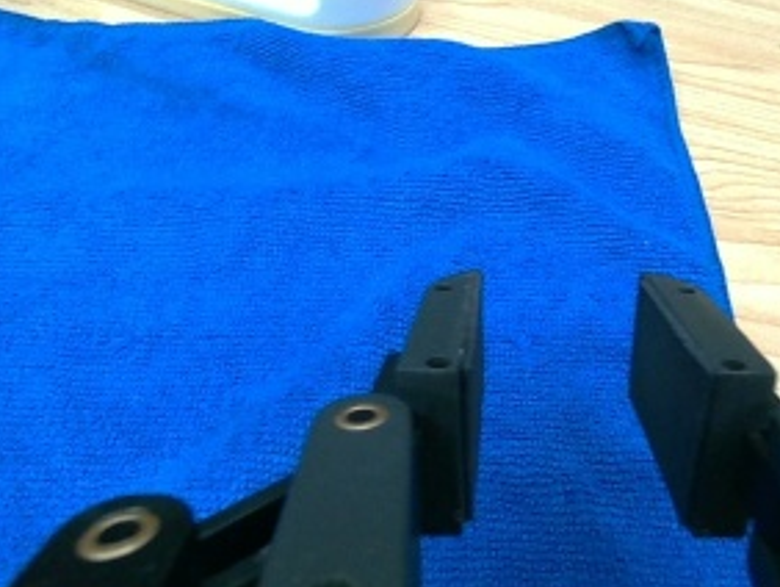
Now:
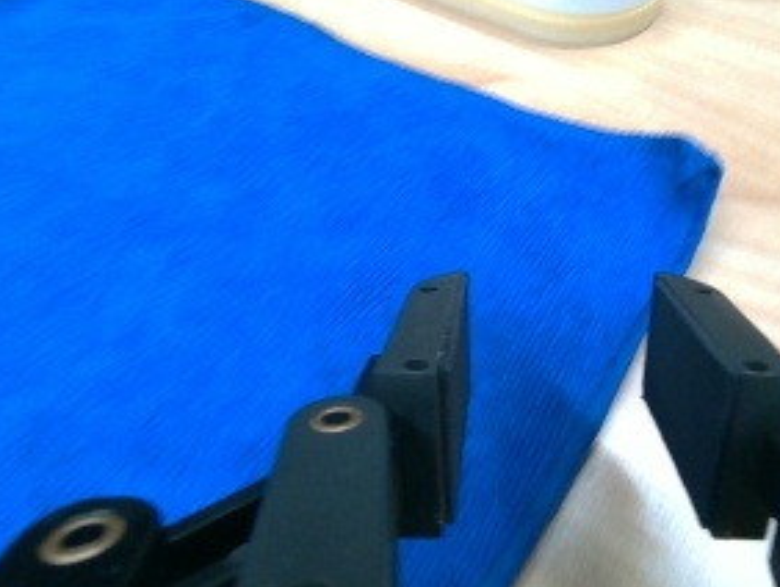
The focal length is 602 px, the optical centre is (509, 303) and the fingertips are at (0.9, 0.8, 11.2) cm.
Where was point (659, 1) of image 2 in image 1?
[413, 9]
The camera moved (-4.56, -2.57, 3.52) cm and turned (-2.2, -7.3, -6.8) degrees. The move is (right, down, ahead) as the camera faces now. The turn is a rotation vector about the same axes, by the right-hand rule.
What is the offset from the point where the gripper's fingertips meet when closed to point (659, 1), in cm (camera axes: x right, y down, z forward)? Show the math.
In image 1: (413, 9)
Lens distortion: small
Corrected for the turn = (413, 9) rotated by (2.2, 7.3, 6.8) degrees = (526, -22)
Disparity in x = 526 - 659 = -133 px
Pixels from centre = 526 - 509 = 17 px
Depth = (focal length * move right - pixels from centre * move ahead) / disparity = (602 * (-4.56) - 17 * 3.52) / (-133) = (-2745.12 - 59.84) / (-133) = -2804.96 / (-133) = 21.1 cm
Right of the camera = (x - centre x) * depth / focal length = (659 - 509) * 21.1 / 602 = 5.3 cm
Down from the camera = (y - centre y) * depth / focal length = (1 - 303) * 21.1 / 602 = -10.6 cm
From the fingertips = (right, down, depth) - fingertips = (5.3, -10.6, 21.1) - (0.9, 0.8, 11.2) = (4.4, -11.4, 9.9) cm
Between the fingers? no
